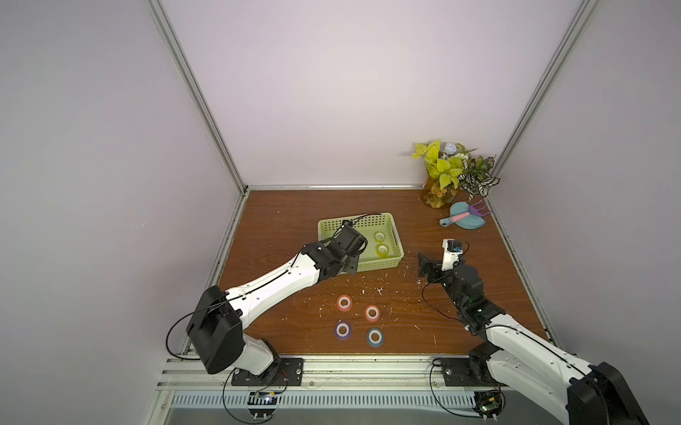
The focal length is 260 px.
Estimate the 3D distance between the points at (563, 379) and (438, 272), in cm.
34.6
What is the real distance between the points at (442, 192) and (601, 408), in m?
0.768
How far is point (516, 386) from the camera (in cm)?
56.4
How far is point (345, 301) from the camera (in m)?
0.883
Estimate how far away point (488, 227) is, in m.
1.094
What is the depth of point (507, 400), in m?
0.691
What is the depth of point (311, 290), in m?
0.920
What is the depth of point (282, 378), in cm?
74.1
